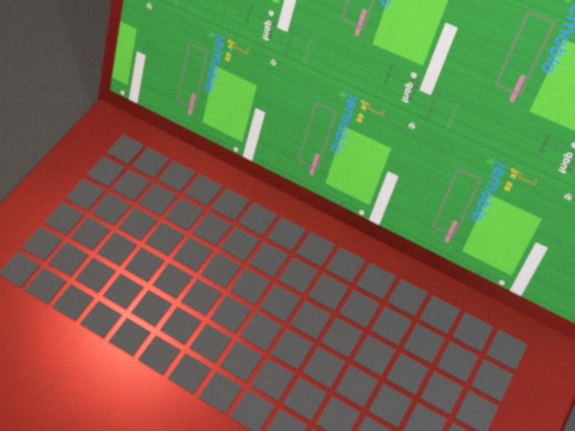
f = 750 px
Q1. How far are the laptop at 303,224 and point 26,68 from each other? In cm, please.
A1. ~22.6 centimetres

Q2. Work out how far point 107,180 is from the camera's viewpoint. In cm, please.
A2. ~44.0 centimetres

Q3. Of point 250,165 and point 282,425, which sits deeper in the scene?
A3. Point 250,165

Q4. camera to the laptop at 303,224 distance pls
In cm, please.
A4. ~42.5 centimetres

